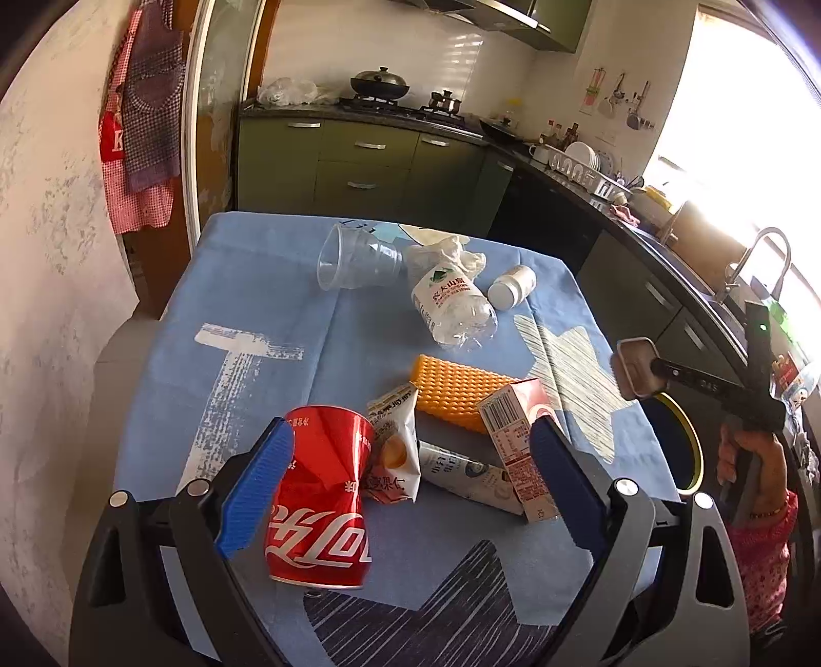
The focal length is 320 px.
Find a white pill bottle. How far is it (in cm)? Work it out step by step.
Position in the image: (510, 288)
Opposite edges: (503, 273), (521, 302)
Apparent size = sqrt((521 - 503)**2 + (302 - 273)**2) = 34 px
Actual size ~ 4.5 cm
Depth = focal length * actual size / apparent size = 320 * 4.5 / 34 = 42.4 cm
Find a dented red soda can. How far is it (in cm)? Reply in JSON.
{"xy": [320, 501], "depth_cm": 14.4}
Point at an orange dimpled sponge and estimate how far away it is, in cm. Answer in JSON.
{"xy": [453, 393], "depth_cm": 27.0}
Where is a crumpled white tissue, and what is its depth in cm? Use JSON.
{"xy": [457, 251], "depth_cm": 37.8}
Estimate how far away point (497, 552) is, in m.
0.198
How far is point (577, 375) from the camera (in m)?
0.364
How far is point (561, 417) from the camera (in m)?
0.309
